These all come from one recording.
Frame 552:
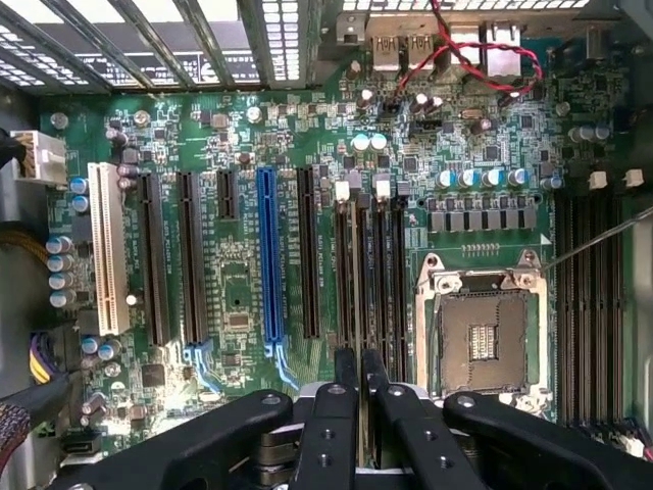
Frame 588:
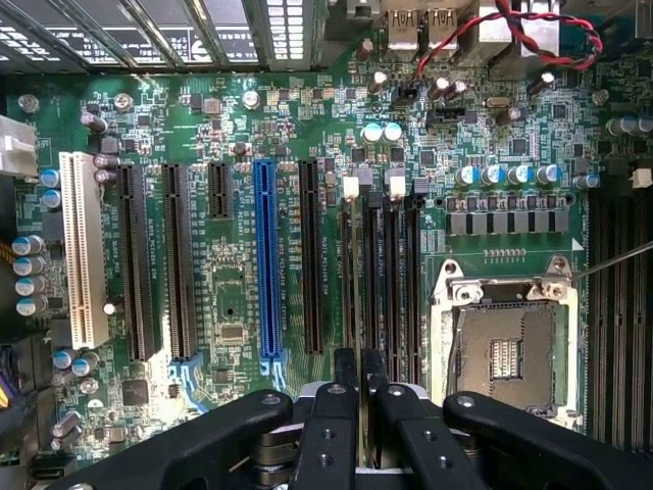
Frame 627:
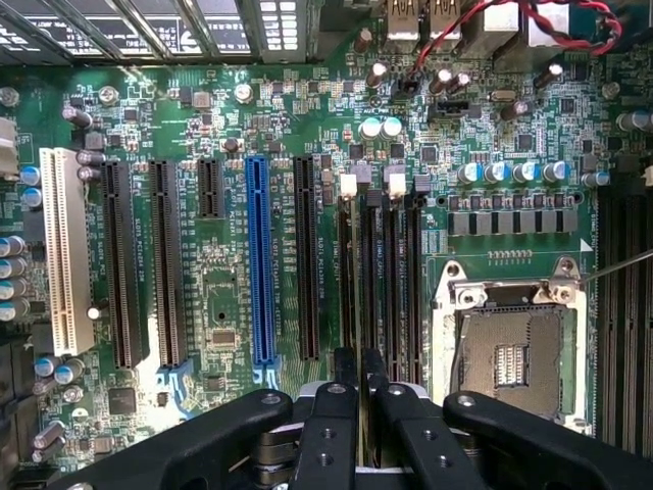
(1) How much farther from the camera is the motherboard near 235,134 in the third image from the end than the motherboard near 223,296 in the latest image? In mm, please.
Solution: 30 mm
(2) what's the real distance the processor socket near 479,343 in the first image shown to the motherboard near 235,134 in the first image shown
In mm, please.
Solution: approximately 178 mm
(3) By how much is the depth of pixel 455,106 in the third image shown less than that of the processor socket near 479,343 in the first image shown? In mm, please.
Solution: 49 mm
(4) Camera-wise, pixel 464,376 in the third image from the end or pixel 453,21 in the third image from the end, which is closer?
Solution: pixel 453,21 in the third image from the end
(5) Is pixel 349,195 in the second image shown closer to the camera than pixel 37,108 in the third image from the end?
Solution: yes
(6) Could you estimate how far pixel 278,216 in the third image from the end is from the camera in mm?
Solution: approximately 216 mm
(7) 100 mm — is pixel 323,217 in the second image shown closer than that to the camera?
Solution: no
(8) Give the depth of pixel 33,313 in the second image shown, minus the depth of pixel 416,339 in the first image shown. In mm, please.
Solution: -44 mm
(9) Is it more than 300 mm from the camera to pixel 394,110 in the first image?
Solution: no
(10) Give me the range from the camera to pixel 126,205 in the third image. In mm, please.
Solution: approximately 174 mm
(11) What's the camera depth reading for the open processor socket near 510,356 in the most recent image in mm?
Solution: approximately 192 mm
